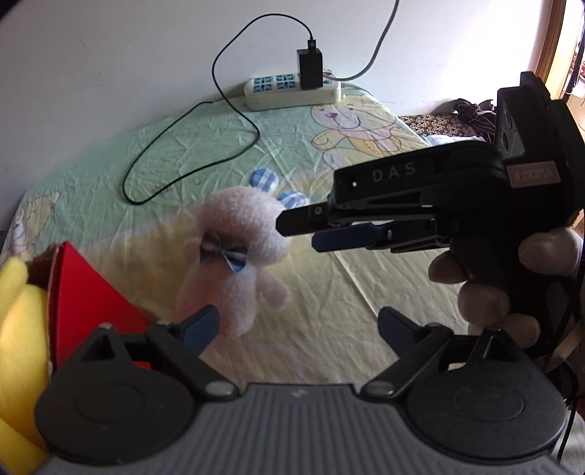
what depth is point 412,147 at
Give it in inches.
14.3 inches
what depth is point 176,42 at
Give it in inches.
13.4 inches
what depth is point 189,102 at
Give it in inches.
17.5 inches
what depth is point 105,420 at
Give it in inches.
1.5 inches
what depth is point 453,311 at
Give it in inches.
8.6 inches
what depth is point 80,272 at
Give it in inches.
4.6 inches
